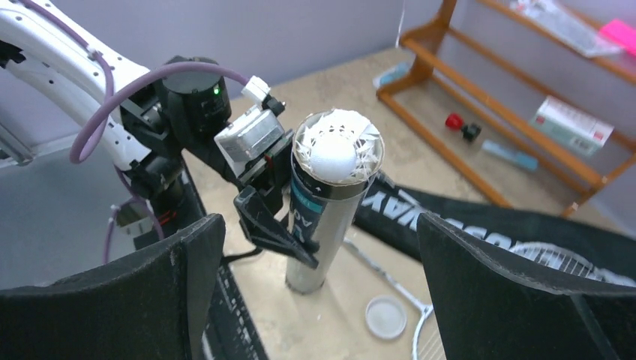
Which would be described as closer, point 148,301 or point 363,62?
point 148,301

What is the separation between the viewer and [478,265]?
91 millimetres

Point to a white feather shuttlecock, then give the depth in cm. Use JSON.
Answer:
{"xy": [336, 146], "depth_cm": 18.9}

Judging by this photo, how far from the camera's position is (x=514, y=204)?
0.669m

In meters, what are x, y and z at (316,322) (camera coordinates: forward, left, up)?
(0.531, 0.013, -0.224)

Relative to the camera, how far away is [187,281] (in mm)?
107

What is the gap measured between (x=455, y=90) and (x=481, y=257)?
0.859 meters

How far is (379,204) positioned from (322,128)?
0.453m

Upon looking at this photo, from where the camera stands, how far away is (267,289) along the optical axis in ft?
1.844

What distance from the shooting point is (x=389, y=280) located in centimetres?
57.1

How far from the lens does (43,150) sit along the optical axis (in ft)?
2.375

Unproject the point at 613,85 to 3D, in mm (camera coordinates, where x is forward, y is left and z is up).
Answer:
(560, -504, 173)

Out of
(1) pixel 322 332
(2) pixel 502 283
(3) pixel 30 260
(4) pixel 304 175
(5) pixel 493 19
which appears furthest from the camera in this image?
(5) pixel 493 19

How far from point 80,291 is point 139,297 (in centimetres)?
2.0

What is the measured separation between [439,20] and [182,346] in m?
0.841

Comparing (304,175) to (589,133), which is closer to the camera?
(304,175)

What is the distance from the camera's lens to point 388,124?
31.50 inches

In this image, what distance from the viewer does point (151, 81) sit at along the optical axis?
1.018ft
